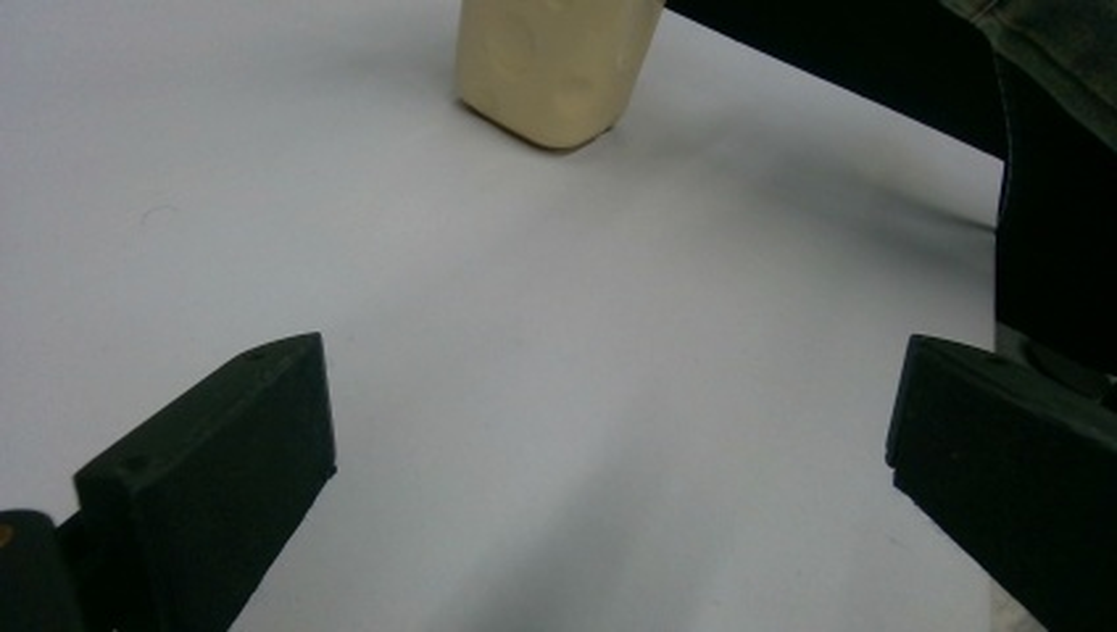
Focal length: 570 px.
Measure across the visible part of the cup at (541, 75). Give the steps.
Real size: about 9.6 cm
Edges: (457, 75), (638, 75)
Size in pixels = 638 - 457 = 181 px
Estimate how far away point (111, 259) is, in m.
0.19
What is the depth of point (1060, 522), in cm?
6.5
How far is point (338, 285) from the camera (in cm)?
20.5
